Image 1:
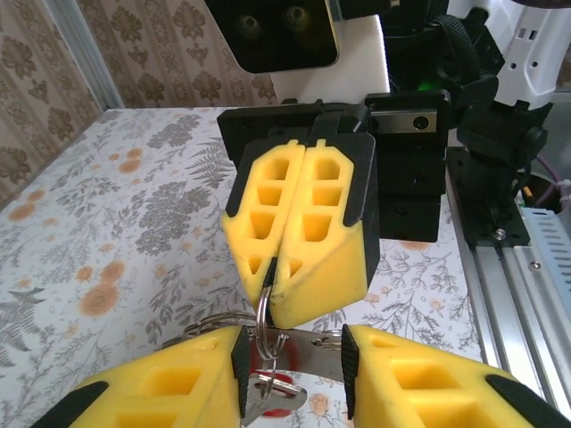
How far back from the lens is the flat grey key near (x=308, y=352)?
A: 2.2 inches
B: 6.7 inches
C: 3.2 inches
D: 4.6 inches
D: 4.6 inches
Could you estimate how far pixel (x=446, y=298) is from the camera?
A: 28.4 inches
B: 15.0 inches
B: 15.0 inches
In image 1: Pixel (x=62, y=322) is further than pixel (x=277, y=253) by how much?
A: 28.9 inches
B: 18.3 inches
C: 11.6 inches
C: 11.6 inches
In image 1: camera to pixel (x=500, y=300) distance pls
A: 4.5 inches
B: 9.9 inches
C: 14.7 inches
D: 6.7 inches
C: 14.7 inches
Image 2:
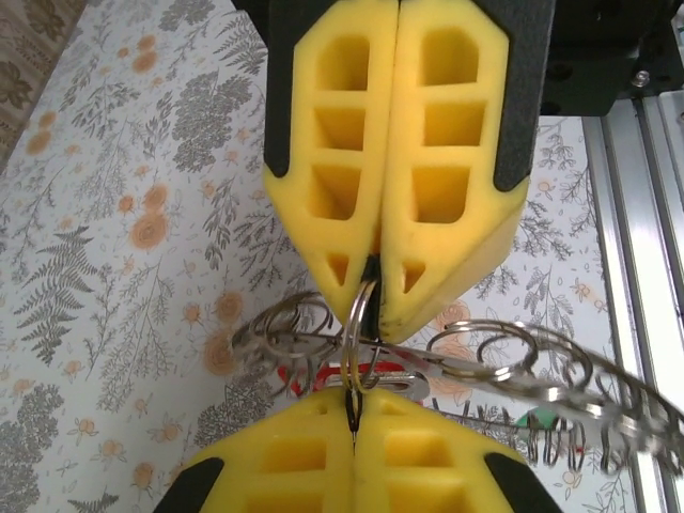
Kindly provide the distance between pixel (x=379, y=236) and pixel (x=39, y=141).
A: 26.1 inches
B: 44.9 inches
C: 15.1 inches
A: 26.1 inches
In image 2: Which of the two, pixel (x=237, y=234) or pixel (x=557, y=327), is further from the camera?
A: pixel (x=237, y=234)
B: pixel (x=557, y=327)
A: pixel (x=237, y=234)
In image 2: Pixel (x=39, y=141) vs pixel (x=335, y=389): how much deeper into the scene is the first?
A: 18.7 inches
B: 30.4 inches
A: 18.7 inches
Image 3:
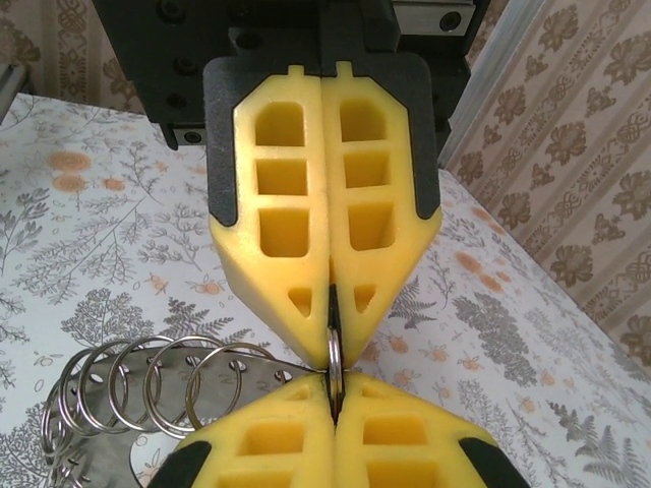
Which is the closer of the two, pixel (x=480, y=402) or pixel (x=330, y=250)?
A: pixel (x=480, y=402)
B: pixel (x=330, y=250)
B: pixel (x=330, y=250)
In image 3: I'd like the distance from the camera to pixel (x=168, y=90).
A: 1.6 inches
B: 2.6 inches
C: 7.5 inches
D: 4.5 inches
D: 4.5 inches
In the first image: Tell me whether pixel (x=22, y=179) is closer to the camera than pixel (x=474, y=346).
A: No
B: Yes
A: No
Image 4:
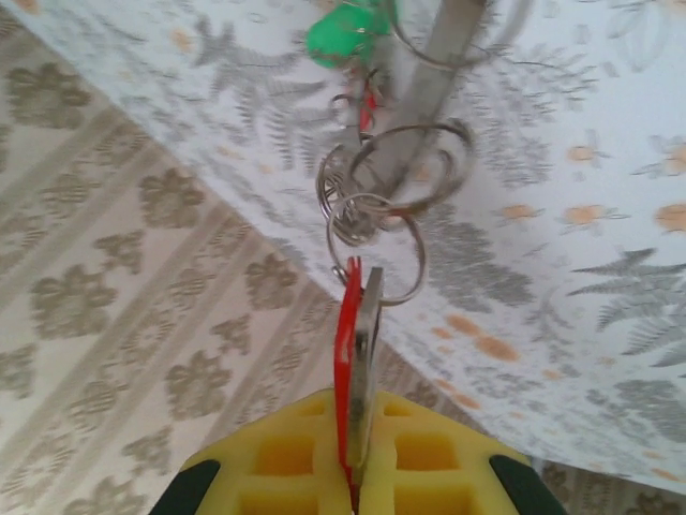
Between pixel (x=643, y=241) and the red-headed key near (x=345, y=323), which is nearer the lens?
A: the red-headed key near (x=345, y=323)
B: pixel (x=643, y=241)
A: the red-headed key near (x=345, y=323)
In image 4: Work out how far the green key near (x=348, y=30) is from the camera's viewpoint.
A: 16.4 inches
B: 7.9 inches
B: 7.9 inches
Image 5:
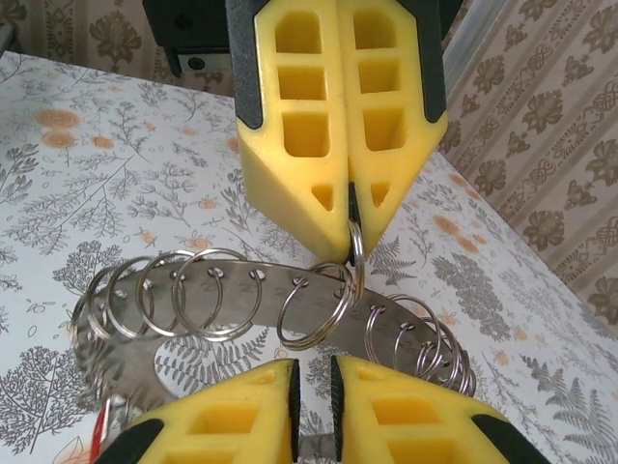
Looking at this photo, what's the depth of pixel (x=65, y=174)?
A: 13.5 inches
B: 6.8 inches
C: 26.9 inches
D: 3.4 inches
A: 13.5 inches
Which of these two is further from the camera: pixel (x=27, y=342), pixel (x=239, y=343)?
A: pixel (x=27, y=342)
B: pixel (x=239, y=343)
B: pixel (x=239, y=343)
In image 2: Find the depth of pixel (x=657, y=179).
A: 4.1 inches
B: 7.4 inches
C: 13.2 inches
C: 13.2 inches
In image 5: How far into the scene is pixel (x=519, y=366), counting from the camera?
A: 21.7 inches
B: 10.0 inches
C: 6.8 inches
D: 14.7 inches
D: 14.7 inches
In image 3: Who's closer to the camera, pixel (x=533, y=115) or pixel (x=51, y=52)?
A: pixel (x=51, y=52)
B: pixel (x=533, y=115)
A: pixel (x=51, y=52)
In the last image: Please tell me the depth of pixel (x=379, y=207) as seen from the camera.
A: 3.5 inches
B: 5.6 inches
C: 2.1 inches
A: 3.5 inches
